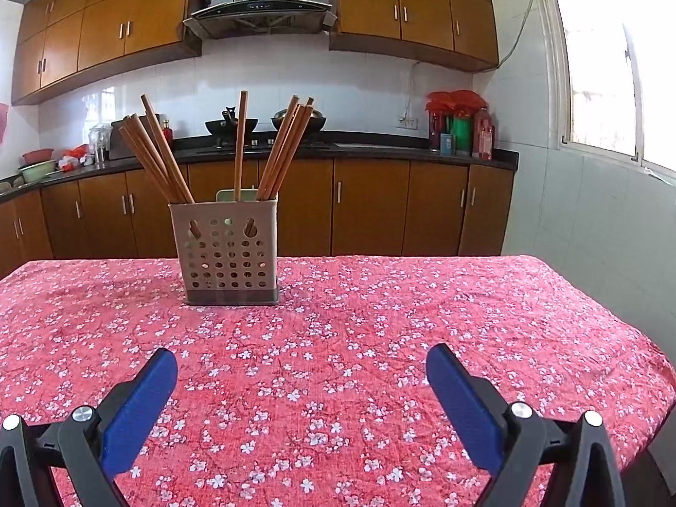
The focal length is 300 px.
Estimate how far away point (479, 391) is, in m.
0.074
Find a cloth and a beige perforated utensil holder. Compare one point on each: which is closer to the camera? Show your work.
Cloth: at (301, 447), depth ≈ 20.5 cm
Beige perforated utensil holder: at (228, 268), depth ≈ 38.0 cm
Compare the depths: 20.5 < 38.0
Answer: cloth
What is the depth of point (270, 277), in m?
0.392
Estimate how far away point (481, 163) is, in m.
1.483
